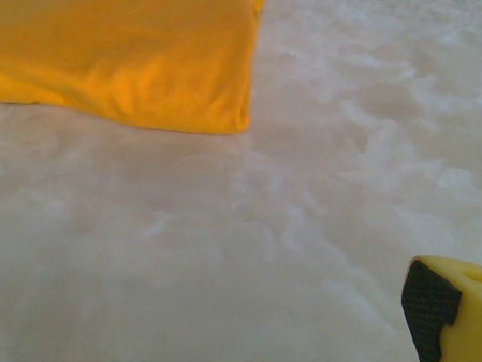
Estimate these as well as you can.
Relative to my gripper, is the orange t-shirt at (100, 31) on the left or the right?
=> I'm going with left.
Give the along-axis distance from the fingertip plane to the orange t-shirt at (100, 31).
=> About 16.4 cm, forward only.
